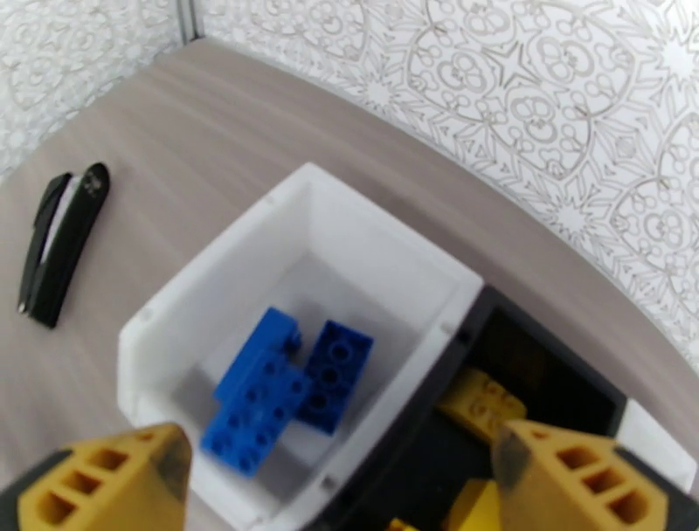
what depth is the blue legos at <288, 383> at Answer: 192 mm
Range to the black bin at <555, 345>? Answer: 165 mm
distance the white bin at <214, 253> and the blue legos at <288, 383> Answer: 80 mm
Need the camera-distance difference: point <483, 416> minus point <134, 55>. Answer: -220 mm
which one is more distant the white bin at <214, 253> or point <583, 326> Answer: point <583, 326>
